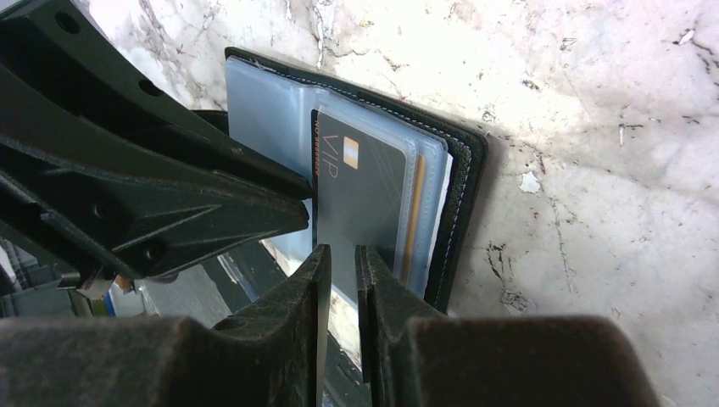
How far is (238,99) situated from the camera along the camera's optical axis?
18.2cm

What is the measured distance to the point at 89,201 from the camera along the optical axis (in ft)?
0.456

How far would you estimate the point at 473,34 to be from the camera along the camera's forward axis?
0.104 metres

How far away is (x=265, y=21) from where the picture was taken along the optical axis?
0.576ft

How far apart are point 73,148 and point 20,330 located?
112 millimetres

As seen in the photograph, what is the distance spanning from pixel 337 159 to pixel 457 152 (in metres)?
0.054

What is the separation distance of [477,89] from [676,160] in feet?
0.168

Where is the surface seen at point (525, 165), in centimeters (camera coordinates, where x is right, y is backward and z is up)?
(4.7, -10.5, 1.1)

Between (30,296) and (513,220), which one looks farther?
(30,296)

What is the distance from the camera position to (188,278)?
0.434m

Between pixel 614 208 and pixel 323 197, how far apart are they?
10.8cm

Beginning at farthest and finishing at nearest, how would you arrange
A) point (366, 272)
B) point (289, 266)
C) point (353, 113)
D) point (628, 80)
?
point (289, 266), point (353, 113), point (366, 272), point (628, 80)

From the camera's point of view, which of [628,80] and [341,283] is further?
[341,283]

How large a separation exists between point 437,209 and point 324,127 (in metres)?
0.059

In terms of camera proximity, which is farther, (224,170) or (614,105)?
(224,170)

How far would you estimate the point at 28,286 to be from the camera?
1844 mm

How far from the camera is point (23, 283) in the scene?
185.2 centimetres

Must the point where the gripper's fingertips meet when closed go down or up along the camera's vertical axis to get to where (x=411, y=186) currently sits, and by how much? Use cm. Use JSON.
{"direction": "up", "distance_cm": 2.5}

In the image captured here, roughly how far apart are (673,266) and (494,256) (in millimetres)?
46

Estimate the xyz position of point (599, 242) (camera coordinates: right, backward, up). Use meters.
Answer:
(0.063, -0.096, -0.009)

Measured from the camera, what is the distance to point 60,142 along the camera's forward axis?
117mm

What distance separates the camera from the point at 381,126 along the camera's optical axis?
127 millimetres

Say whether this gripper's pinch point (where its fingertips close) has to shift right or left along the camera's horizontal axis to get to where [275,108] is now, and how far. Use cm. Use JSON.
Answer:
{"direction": "left", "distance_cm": 3.2}

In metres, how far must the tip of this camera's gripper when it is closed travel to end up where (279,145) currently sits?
0.061

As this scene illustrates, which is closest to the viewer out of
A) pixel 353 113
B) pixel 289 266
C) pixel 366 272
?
pixel 366 272

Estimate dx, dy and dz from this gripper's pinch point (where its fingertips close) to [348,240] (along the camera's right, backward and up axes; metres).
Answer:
(0.001, -0.011, 0.003)

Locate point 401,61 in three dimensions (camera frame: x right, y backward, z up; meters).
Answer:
(0.013, -0.125, 0.049)
